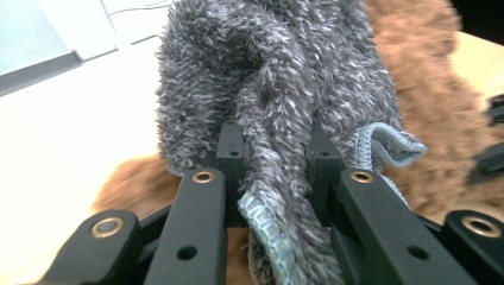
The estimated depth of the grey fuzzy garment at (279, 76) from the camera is 4 inches.
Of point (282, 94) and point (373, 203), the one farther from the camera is point (282, 94).
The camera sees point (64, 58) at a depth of 58 inches.
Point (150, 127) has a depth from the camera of 12 inches.
